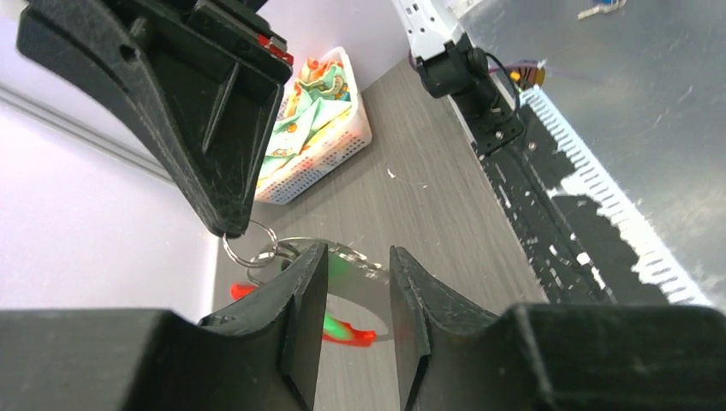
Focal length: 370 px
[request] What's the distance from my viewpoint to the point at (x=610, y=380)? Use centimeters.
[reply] About 3.1 centimeters.
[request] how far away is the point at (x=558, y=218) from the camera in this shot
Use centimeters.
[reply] About 45.9 centimeters.
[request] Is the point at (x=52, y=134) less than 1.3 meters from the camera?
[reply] Yep.
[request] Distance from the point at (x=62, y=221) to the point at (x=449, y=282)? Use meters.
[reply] About 0.780 meters.
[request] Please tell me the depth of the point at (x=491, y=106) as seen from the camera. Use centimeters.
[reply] About 58.5 centimeters.
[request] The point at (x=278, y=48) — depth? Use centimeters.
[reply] About 17.7 centimeters.
